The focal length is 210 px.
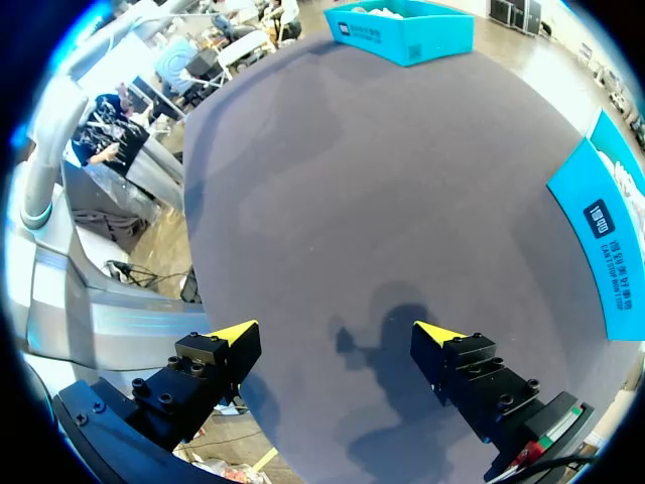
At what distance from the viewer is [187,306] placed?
611 millimetres

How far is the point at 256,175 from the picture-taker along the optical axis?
14.63 inches

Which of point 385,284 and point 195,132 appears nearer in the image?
point 385,284

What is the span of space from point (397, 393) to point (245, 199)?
0.404 meters

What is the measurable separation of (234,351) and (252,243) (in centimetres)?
27.6

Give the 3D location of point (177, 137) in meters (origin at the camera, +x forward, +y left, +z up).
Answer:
(2.219, 2.416, 1.677)

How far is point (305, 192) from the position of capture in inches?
12.98

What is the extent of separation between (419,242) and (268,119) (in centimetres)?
42.6

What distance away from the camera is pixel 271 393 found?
0.865 ft

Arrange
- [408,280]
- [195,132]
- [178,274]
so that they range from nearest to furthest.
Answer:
[408,280]
[195,132]
[178,274]

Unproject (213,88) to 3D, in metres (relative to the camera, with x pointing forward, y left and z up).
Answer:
(2.409, 2.138, 2.762)

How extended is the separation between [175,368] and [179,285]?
1.846 meters

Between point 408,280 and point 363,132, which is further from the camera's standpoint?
point 363,132

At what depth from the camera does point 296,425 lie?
0.241m

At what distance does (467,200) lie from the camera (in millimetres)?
258

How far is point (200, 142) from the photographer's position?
49.4cm

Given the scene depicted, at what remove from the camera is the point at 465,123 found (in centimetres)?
28.4

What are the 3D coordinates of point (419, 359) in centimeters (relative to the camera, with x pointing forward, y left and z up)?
(10.1, -4.7, -6.3)

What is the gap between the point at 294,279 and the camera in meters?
0.298

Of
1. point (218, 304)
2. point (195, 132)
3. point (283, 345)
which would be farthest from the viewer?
point (195, 132)

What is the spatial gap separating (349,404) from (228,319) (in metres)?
0.238

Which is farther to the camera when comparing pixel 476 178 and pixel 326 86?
pixel 326 86

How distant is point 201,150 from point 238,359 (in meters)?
0.620
